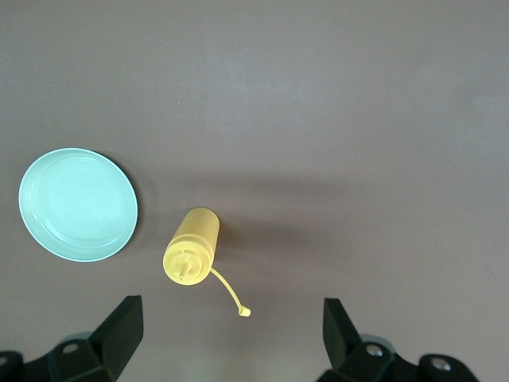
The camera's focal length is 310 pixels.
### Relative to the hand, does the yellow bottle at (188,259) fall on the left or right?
left

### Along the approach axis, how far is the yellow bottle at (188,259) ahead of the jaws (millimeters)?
213

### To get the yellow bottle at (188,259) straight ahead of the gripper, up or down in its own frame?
down

